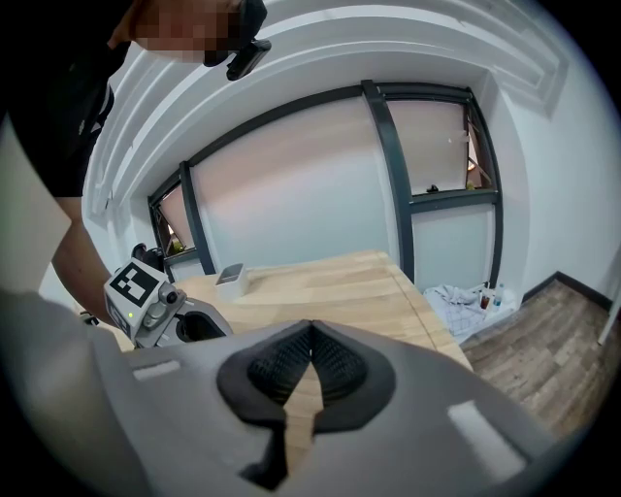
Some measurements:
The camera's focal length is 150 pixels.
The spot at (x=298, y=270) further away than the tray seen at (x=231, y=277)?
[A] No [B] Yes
B
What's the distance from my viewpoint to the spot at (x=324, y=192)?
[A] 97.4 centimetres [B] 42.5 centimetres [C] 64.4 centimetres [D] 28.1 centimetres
A
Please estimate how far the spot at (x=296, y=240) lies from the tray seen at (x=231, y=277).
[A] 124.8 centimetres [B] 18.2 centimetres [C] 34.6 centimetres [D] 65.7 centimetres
D
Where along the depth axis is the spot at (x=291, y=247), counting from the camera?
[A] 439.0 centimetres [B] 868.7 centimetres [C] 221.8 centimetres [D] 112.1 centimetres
D
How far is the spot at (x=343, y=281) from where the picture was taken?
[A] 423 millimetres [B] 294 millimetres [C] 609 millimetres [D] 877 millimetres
A
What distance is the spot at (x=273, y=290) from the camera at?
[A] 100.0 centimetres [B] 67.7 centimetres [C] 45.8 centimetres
C
